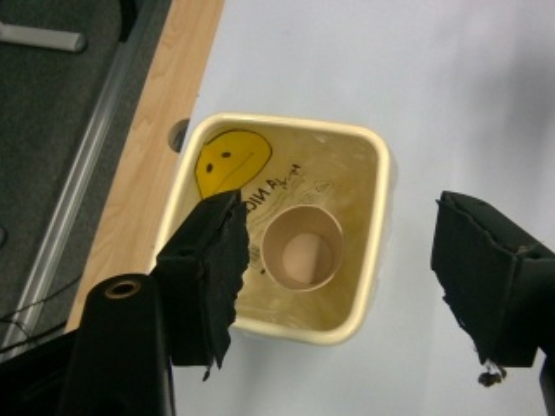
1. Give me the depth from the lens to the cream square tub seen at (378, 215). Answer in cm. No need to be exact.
25 centimeters
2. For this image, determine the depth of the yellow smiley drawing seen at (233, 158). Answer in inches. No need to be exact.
14 inches
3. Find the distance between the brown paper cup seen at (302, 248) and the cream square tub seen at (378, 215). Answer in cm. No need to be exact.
15 centimeters
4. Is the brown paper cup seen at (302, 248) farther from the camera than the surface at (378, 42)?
no
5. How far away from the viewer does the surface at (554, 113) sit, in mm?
380 millimeters
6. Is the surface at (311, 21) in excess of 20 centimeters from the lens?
yes
